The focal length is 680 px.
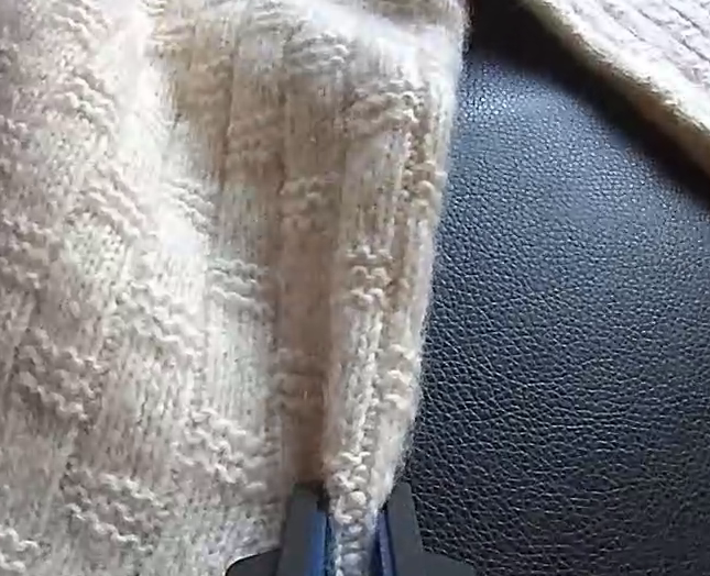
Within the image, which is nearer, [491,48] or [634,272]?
[634,272]

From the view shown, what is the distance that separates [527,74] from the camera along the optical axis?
0.203 meters

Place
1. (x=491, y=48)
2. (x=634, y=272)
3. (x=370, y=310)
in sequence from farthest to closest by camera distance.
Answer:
(x=491, y=48) → (x=634, y=272) → (x=370, y=310)

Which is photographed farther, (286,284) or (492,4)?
(492,4)

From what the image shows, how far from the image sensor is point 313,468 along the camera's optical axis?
0.410ft

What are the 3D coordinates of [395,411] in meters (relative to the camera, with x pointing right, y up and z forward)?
(0.008, -0.024, 0.127)

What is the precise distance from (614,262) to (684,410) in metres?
0.043

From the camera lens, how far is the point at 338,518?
0.115 m

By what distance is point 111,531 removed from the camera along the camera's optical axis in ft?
0.390

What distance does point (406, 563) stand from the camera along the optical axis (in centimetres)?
9.8

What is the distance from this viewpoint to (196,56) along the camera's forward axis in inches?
7.04

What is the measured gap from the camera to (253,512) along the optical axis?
0.122 meters

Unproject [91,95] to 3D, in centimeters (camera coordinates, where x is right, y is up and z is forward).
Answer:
(-6.6, 4.9, 15.7)

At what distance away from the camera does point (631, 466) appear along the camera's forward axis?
14.2 centimetres

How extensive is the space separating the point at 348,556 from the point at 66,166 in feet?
0.348

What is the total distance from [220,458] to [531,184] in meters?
0.110

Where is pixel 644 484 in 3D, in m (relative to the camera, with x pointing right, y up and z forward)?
(0.066, -0.044, 0.139)

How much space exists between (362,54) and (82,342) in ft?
0.314

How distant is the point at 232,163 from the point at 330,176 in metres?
0.027

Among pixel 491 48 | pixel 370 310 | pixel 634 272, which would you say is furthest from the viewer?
pixel 491 48

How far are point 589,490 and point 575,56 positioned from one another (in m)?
0.140

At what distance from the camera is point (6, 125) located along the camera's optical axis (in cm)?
15.2

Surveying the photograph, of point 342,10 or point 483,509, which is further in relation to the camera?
point 342,10
